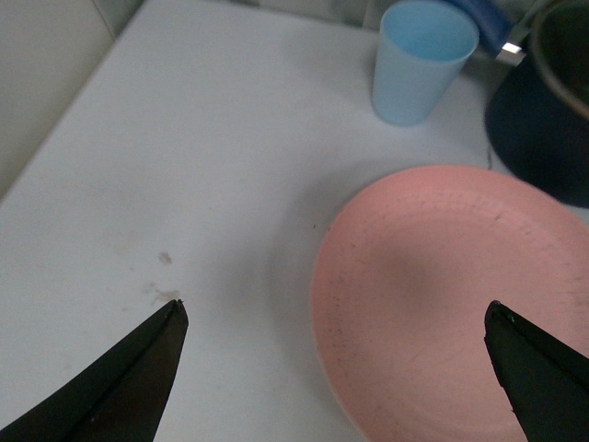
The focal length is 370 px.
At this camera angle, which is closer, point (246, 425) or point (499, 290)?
point (246, 425)

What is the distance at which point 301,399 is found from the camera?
0.24 m

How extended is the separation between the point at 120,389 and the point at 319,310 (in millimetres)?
196

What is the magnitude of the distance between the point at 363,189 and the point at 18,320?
0.27 metres

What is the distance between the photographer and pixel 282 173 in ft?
1.08

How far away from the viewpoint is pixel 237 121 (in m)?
0.36

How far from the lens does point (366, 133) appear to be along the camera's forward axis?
1.155 feet

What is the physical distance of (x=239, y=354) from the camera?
0.26 meters

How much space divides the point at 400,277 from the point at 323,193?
96 millimetres

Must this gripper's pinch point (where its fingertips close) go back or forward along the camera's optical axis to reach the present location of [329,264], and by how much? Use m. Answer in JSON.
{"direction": "forward", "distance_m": 0.170}

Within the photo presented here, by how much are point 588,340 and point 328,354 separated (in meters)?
0.19

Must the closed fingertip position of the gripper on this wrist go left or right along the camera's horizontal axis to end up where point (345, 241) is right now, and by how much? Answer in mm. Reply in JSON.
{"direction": "right", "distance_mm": 30}

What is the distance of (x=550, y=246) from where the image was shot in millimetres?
299

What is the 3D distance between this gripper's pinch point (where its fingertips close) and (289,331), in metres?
0.17

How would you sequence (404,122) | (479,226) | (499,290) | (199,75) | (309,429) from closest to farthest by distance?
(309,429) < (499,290) < (479,226) < (404,122) < (199,75)

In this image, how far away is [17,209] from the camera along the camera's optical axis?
306 mm

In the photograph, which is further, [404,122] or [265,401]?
[404,122]

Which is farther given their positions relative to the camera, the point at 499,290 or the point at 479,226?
the point at 479,226

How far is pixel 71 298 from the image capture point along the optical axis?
0.27 metres

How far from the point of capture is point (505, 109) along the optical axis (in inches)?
12.84

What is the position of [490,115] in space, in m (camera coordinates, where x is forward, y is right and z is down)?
(0.354, 0.191, -0.108)

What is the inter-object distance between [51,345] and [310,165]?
244 mm

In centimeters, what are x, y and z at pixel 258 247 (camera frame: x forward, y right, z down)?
(29.6, -2.9, 1.7)

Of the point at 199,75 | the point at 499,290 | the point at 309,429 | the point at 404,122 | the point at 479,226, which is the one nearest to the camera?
the point at 309,429

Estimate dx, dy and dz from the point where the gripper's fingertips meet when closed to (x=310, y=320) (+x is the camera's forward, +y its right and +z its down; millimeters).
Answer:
(167, 3, 48)

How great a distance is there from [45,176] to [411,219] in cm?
32.0

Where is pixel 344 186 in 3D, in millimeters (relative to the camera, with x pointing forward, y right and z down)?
(324, 44, -35)
